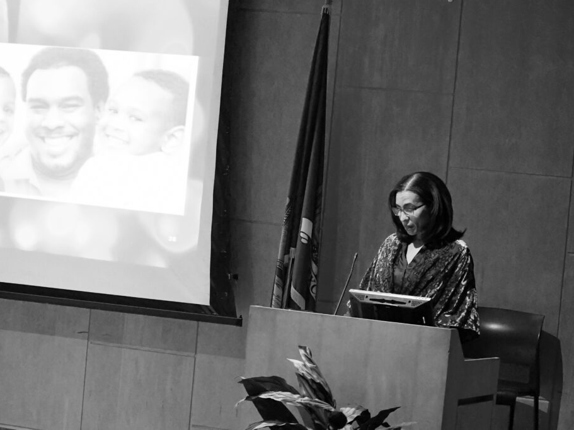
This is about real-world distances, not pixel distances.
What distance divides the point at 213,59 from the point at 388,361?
150 inches

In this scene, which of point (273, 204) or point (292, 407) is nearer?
point (292, 407)

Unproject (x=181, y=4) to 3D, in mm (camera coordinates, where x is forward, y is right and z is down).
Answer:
(8380, -582, -1168)

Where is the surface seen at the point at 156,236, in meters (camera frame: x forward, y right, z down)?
(8.33, -0.72, 0.12)

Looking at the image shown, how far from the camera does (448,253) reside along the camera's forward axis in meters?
6.03

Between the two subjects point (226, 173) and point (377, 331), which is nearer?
point (377, 331)

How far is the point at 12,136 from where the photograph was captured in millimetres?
8633

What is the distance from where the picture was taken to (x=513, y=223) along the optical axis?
312 inches

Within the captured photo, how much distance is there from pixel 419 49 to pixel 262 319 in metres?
3.30

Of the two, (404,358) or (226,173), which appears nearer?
(404,358)

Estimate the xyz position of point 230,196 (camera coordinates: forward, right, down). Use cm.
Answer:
(850, -32, -10)

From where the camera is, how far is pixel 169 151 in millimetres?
8341

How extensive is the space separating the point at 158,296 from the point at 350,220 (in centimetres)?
113

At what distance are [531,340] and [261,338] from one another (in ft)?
8.42

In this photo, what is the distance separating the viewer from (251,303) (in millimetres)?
8515

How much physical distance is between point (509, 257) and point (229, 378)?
173 centimetres

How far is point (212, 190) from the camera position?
8295 millimetres

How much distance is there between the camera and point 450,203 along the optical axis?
6.00 meters

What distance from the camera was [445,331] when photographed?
4.70 metres

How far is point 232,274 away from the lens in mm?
8397

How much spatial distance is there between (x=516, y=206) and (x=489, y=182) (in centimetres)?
20
